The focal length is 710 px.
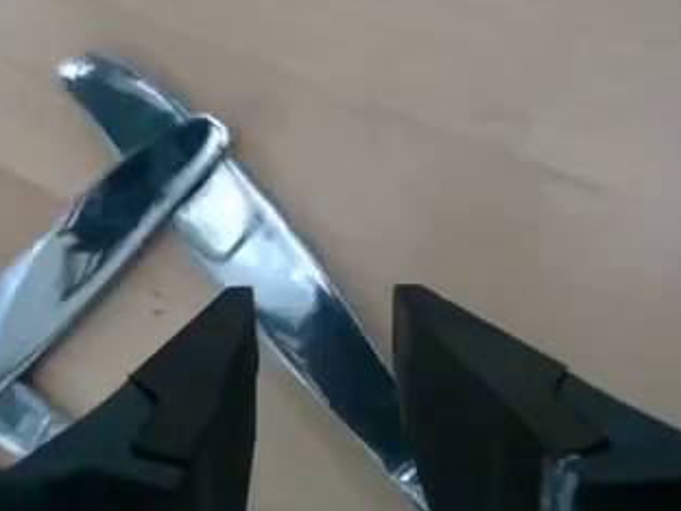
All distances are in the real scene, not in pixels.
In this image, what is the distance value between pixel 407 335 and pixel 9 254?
0.376 ft

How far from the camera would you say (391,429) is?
0.151 meters

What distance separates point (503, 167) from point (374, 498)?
0.074 m

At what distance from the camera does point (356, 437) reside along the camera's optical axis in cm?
15.3

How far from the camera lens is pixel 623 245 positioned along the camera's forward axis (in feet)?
0.483

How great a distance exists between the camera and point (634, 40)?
0.482 feet

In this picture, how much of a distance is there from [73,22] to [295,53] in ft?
0.190

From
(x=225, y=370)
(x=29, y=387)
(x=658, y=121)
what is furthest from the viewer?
(x=29, y=387)

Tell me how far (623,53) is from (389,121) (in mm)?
48

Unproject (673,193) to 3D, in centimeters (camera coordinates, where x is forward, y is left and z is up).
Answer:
(14.6, -6.4, 1.2)

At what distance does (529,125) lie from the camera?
0.492 feet

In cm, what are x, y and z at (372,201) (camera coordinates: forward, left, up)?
(15.5, -0.6, 1.2)

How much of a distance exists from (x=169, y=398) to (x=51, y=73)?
0.128 meters

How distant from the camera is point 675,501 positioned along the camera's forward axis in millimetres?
50

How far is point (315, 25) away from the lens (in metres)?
0.157

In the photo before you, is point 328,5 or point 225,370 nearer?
point 225,370

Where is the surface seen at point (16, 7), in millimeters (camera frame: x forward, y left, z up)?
(169, 83, 63)

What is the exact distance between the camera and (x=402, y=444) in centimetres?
15.1

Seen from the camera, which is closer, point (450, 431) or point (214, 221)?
point (450, 431)

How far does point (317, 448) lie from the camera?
0.156 metres

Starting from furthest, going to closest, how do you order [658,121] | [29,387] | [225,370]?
[29,387]
[658,121]
[225,370]

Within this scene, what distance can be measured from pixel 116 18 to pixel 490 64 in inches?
3.48

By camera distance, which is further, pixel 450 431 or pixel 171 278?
pixel 171 278
